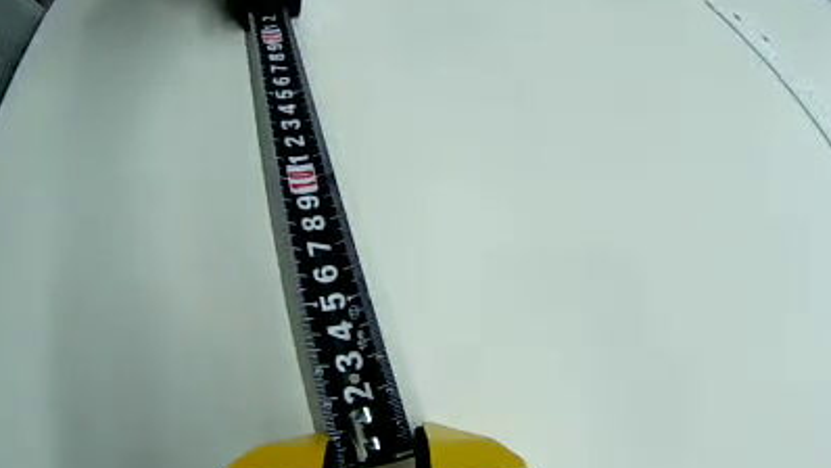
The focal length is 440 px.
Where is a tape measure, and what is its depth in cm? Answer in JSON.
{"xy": [343, 358], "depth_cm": 13.2}
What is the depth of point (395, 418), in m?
0.12
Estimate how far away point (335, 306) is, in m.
0.14
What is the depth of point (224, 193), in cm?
17.7
